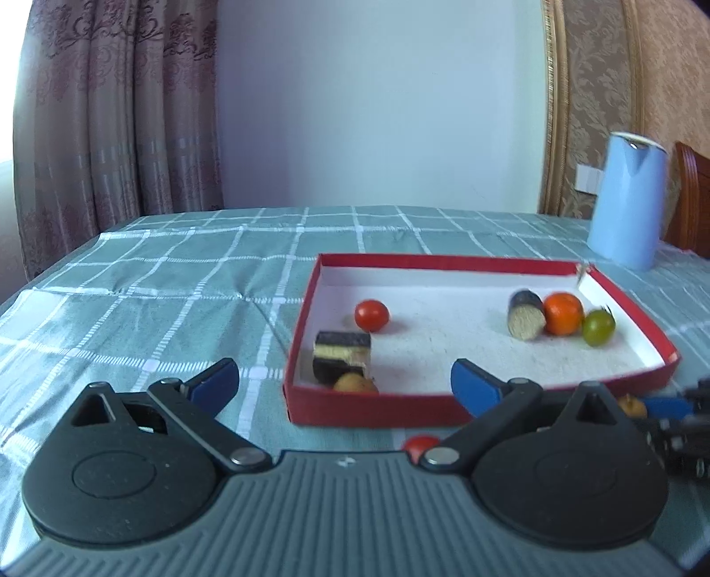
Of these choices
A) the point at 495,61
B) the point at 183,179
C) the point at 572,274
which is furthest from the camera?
the point at 183,179

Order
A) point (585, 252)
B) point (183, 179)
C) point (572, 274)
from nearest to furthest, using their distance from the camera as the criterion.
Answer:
point (572, 274) < point (585, 252) < point (183, 179)

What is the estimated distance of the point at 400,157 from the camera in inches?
43.07

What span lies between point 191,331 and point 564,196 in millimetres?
1120

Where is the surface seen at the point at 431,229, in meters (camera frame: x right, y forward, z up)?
(0.137, 0.509, 0.082)

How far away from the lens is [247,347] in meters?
0.247

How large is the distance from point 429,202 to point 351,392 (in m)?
1.072

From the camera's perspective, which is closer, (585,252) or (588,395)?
(588,395)

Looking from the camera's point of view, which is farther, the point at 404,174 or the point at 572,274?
the point at 404,174

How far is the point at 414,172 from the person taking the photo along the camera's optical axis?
110.6 cm

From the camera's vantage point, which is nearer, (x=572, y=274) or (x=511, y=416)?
(x=511, y=416)

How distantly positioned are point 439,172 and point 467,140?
0.156 metres

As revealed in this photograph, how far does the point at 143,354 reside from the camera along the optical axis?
228 mm

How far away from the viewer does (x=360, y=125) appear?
1.077 metres

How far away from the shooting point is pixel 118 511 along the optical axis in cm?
3.6

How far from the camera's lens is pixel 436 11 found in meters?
0.830

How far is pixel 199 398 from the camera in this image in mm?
95

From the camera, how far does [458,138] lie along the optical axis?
101.9 cm

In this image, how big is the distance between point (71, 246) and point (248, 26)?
101.3 cm

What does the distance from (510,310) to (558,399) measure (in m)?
0.193

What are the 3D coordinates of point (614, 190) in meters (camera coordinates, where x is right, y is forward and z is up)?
(0.473, 0.423, 0.159)

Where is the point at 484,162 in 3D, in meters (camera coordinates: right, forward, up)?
(0.481, 1.028, 0.411)

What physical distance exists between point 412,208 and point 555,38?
2.699 ft
